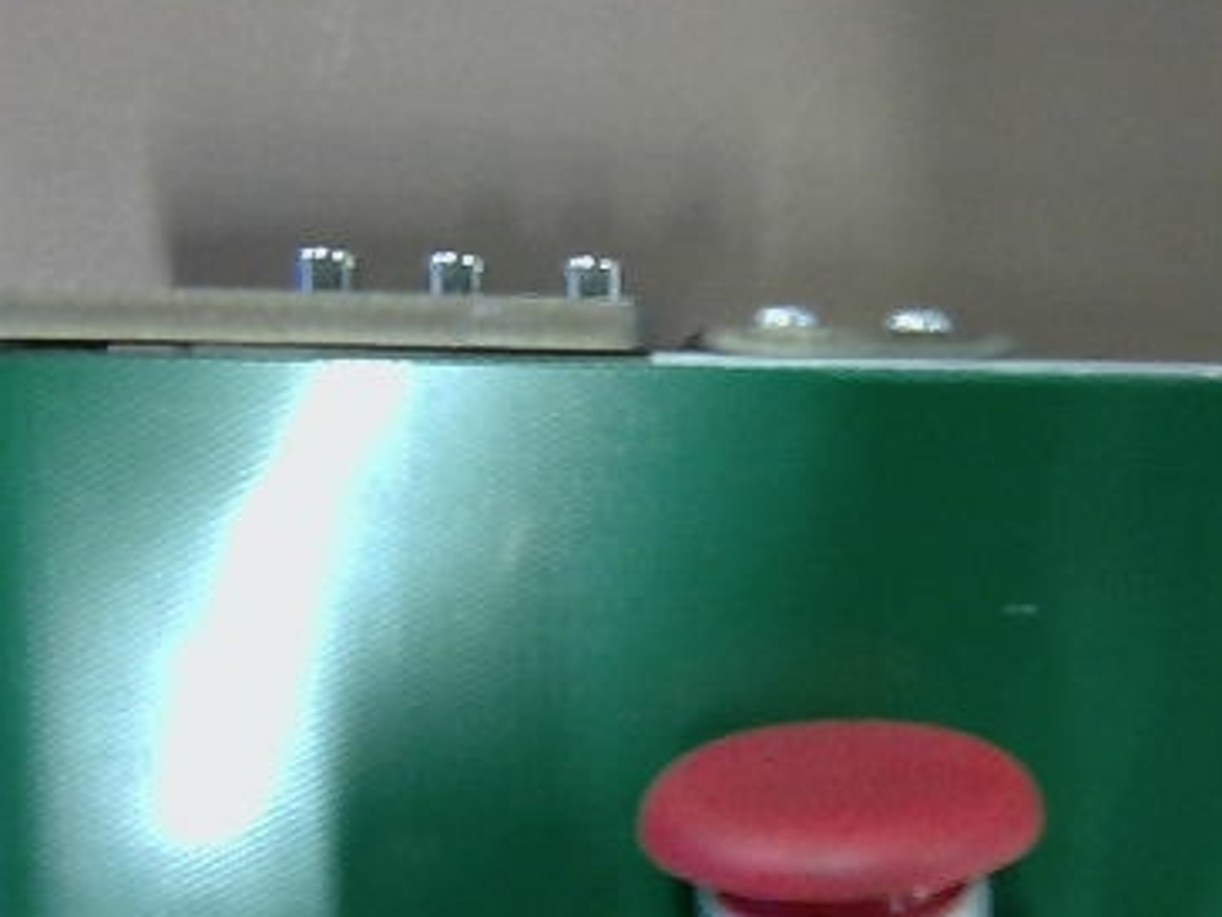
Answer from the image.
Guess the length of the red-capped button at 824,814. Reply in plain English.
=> The longest measurement of the red-capped button at 824,814 is around 4.3 centimetres.
